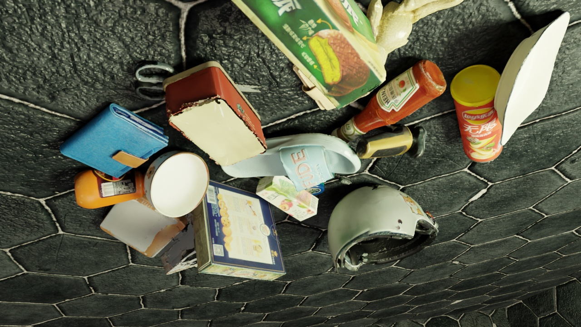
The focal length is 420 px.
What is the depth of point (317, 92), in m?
0.594
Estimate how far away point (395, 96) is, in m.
0.630
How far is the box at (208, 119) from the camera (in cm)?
59.3
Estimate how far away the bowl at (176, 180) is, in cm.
71.1
